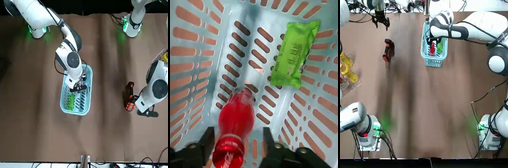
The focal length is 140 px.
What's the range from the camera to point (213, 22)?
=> ~0.208 m
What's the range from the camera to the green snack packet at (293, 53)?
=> ~0.234 m
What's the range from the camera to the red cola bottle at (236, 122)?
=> ~0.153 m
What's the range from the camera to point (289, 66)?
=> ~0.240 m
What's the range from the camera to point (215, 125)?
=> ~0.298 m
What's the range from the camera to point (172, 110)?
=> ~0.165 m
